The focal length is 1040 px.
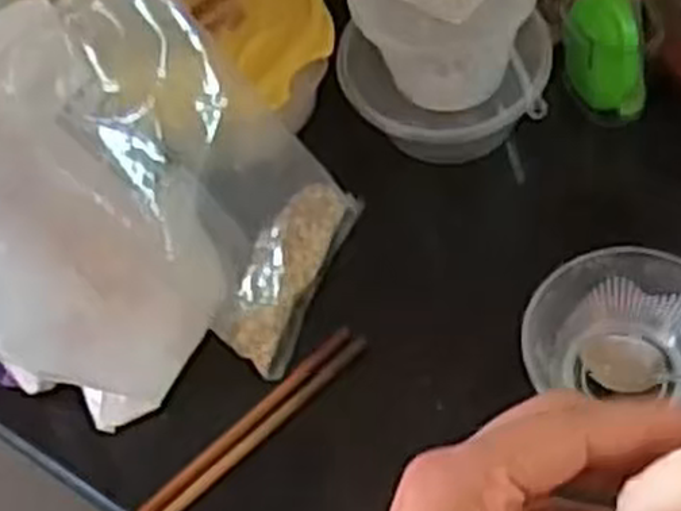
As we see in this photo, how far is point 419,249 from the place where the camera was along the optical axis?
0.812 meters

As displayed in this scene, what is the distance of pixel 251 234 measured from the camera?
0.648 meters

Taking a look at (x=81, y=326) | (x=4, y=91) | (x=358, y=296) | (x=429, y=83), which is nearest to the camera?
(x=4, y=91)

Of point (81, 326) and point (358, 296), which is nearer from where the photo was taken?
point (81, 326)

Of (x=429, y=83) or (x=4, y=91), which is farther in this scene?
(x=429, y=83)

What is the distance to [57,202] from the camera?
1.901 feet

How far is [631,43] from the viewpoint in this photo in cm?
66.8

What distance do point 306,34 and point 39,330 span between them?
0.248 metres

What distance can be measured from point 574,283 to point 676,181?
0.672 feet

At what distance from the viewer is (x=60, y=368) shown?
60.7 centimetres

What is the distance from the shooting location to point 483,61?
68.2 cm

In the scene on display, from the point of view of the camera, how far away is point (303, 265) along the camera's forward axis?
66.5 cm

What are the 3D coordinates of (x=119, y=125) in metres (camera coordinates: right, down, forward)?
(-0.114, -0.067, 0.580)

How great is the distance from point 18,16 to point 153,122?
8.1 cm

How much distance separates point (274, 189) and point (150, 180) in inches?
3.91

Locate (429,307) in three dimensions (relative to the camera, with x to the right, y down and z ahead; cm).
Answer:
(7.1, 4.2, 82.1)

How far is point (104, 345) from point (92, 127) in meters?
0.125

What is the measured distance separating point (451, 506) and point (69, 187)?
37.7cm

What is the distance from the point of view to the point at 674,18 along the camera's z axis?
2.260ft

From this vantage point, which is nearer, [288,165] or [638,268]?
[638,268]

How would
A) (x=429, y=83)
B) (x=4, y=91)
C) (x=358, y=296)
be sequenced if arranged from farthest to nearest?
(x=358, y=296), (x=429, y=83), (x=4, y=91)

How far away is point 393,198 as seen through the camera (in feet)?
2.631

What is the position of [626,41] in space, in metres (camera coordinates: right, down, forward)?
(0.185, -0.138, 0.669)
